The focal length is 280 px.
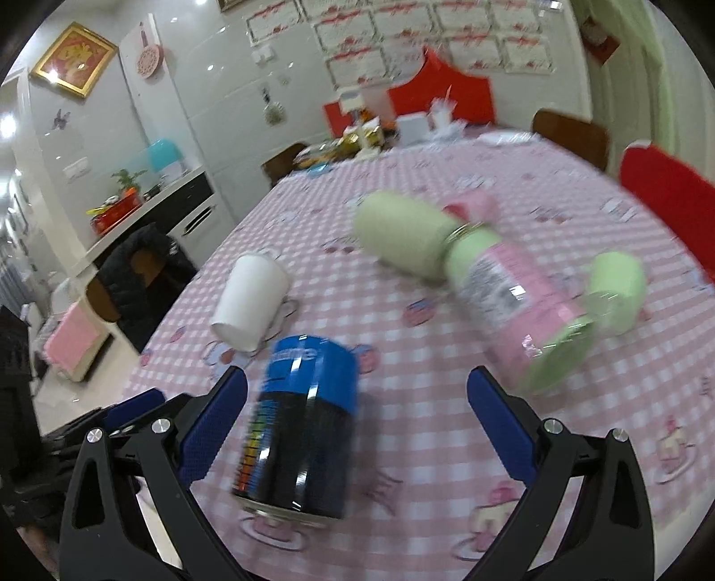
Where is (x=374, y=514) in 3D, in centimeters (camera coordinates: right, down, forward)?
(1.1, 13.6, 12.8)

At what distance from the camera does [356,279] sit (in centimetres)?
31.1

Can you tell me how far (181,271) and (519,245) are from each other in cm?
113.5

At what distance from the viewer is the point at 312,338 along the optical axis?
170mm

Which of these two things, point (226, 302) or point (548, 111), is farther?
point (548, 111)

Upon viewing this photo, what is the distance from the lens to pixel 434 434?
0.526ft

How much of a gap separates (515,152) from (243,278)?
65.5 centimetres

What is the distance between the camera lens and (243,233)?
21.04 inches

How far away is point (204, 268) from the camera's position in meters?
0.47

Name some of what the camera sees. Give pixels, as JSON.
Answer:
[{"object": "small green cup", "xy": [618, 286]}]

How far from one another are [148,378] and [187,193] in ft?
4.15

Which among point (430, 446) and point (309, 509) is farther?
point (430, 446)

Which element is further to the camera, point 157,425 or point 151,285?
point 151,285

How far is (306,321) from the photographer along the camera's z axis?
11.06 inches

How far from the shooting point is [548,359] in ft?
0.39

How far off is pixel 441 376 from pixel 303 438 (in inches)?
4.48

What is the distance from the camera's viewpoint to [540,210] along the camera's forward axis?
12.51 inches

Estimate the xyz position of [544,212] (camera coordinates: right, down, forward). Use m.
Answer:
(0.267, -0.113, 0.312)
